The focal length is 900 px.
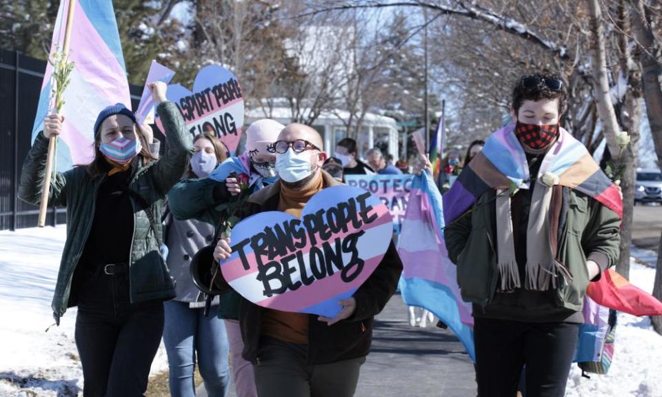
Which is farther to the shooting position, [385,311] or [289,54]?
[289,54]

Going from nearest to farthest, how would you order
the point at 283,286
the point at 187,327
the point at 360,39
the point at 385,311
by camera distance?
the point at 283,286 < the point at 187,327 < the point at 385,311 < the point at 360,39

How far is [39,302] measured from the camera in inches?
336

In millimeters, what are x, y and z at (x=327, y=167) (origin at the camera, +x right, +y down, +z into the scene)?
(-31, -314, 9000)

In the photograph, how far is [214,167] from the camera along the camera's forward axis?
223 inches

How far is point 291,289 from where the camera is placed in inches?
149

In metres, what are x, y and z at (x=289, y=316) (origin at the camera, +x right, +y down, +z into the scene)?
(-0.18, 0.50, 3.85)

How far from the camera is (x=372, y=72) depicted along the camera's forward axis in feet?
102

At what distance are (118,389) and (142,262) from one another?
613 mm

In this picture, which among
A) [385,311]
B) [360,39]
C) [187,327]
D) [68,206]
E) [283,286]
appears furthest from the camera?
[360,39]

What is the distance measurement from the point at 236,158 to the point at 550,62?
52.8 ft

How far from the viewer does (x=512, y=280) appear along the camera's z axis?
402 centimetres

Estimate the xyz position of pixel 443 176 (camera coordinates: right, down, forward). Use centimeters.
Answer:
(191, -37, 1533)

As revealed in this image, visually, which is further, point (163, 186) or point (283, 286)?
point (163, 186)

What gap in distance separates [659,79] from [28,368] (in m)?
6.18

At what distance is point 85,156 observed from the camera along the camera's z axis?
522 cm

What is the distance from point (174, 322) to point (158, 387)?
1.65 metres

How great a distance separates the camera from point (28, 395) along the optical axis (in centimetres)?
591

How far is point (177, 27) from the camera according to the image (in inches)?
1328

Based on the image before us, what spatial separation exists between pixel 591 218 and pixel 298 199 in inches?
54.3

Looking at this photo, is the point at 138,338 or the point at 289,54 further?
the point at 289,54

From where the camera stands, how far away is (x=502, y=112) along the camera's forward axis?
32.9 metres

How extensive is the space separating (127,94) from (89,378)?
77.2 inches
